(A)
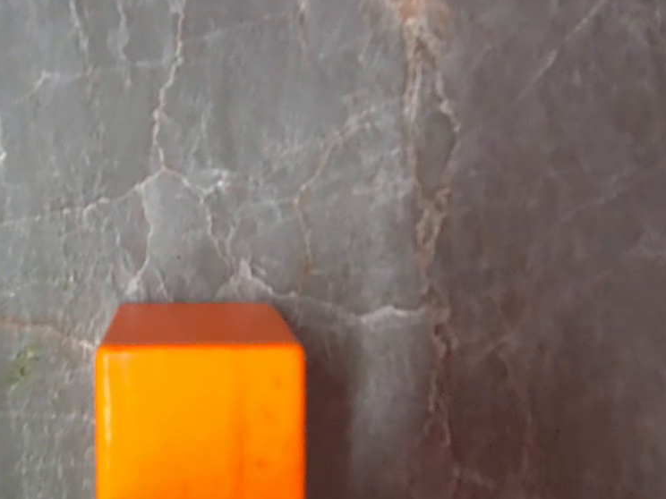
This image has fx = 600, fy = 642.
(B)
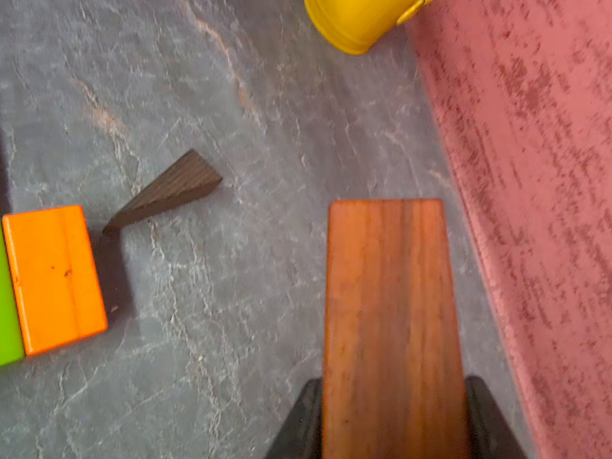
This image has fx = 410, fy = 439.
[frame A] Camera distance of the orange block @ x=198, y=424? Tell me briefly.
Depth: 0.082 m.

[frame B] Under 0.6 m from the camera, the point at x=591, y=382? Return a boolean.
true

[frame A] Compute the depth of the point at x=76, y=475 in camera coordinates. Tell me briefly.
Close to 0.108 m.

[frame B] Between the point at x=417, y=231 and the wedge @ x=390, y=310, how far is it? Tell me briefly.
It comes to 0.019 m.

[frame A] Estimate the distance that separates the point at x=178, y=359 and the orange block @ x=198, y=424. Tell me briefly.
Estimated: 0.009 m.

